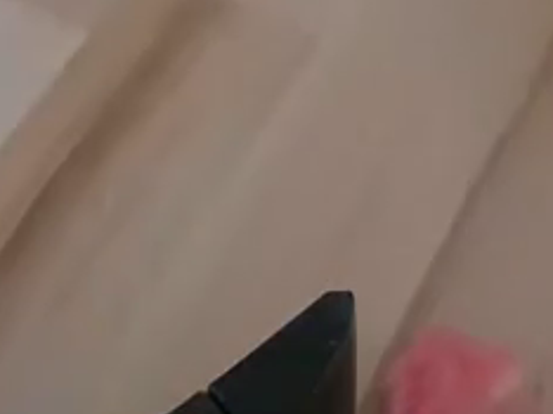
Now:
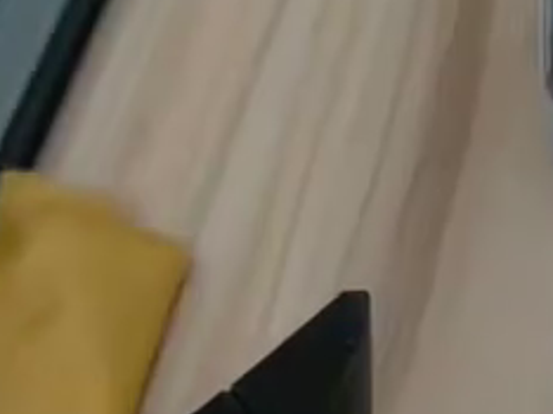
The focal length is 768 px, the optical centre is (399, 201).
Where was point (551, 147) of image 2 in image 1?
out of view
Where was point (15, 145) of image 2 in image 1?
out of view
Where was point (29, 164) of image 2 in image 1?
out of view
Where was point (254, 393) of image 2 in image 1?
on the gripper
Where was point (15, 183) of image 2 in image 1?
out of view
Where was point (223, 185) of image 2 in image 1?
out of view
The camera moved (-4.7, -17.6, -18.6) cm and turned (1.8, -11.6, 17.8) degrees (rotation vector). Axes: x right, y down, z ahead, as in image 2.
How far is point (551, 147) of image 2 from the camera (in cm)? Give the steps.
Same point in image 1: out of view, so can't triangulate
Estimated depth: about 42.7 cm
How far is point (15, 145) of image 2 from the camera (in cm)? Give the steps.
Same point in image 1: out of view, so can't triangulate
Estimated depth: about 48.5 cm
